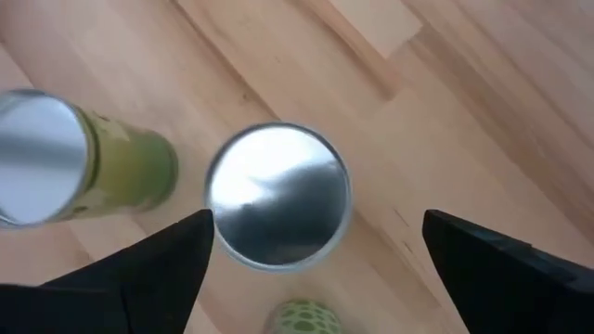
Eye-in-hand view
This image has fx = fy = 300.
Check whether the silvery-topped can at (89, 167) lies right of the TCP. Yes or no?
No

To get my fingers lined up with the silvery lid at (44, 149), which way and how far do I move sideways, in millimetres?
Left 132mm

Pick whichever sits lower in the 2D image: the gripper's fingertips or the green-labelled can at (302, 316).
The green-labelled can at (302, 316)

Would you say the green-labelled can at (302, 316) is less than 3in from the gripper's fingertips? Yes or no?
No

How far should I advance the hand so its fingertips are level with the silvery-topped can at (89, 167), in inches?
1.5in

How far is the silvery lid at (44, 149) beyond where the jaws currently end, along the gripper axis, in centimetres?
4.1cm

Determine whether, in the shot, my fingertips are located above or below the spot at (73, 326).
Above

